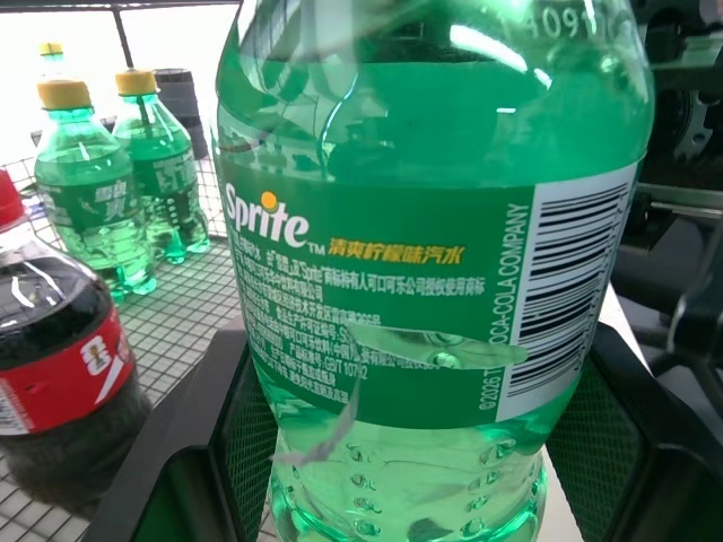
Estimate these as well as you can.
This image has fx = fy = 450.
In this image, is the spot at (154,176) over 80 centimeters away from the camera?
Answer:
No.
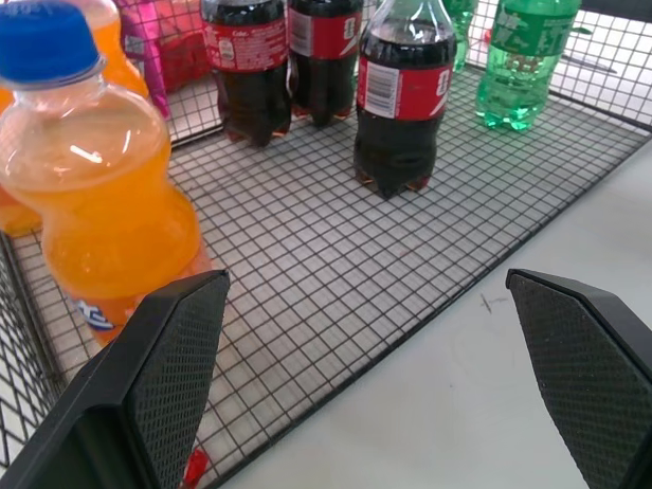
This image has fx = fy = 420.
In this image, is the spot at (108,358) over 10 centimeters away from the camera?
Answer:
No.
